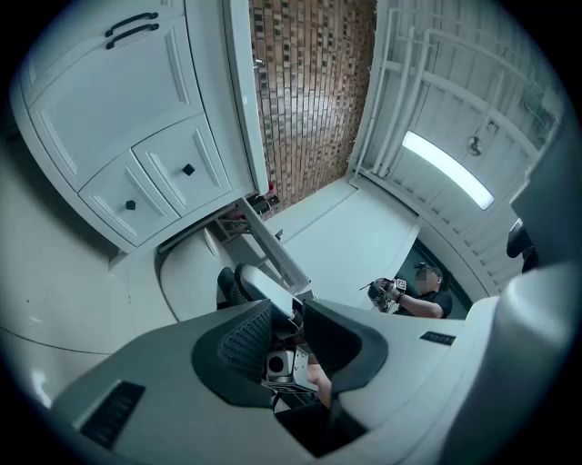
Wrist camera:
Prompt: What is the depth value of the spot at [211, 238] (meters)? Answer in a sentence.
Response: It's roughly 0.805 meters from the lens.

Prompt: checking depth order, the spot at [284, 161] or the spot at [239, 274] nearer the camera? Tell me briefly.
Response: Looks like the spot at [239, 274].

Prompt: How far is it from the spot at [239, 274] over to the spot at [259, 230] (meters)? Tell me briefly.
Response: Roughly 0.702 meters.

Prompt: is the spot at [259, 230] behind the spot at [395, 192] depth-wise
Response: No.

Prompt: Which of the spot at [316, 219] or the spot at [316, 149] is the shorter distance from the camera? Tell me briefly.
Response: Looks like the spot at [316, 149].

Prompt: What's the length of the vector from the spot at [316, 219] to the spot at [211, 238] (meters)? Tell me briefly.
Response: roughly 1.198 meters

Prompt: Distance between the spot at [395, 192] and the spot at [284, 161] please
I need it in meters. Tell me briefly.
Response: 1.804 meters

